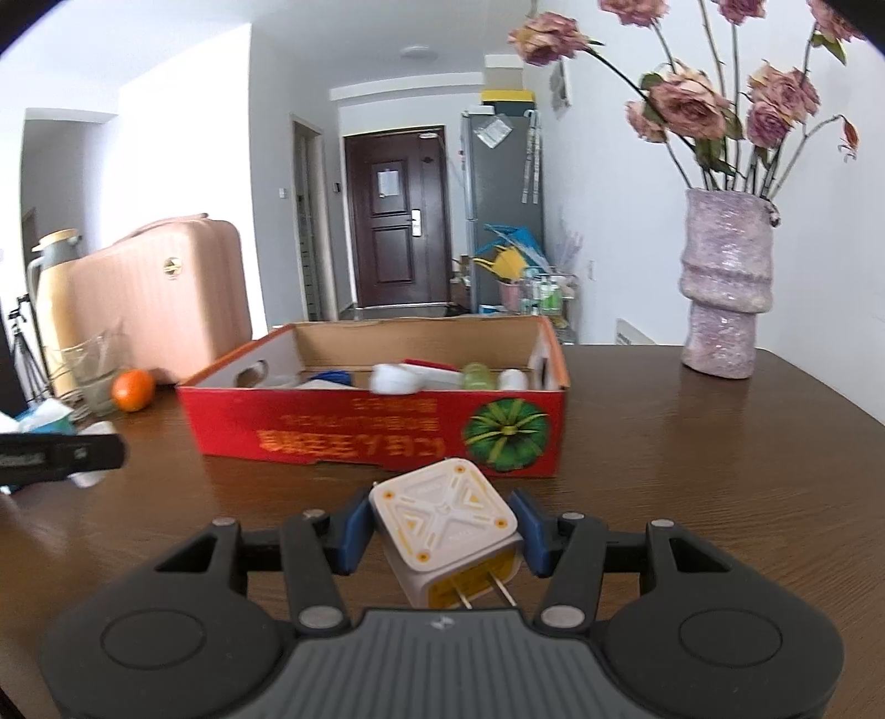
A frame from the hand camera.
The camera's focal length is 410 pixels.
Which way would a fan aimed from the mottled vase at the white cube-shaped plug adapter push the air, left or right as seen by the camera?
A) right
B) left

B)

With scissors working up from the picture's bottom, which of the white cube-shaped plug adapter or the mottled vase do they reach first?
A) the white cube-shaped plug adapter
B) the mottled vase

A)

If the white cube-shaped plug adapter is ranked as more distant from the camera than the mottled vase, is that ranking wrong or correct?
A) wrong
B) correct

A)

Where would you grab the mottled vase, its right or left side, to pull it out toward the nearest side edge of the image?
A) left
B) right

B)

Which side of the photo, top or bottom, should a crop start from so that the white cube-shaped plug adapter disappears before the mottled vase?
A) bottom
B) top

A)

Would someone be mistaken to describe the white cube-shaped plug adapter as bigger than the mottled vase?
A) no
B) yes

B)

